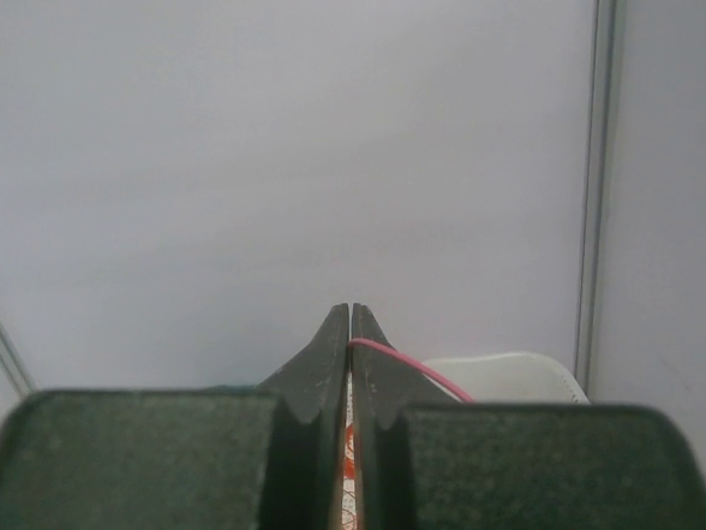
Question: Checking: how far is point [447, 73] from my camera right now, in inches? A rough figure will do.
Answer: 27 in

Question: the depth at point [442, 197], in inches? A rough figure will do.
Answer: 31 in

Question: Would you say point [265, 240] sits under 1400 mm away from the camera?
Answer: Yes

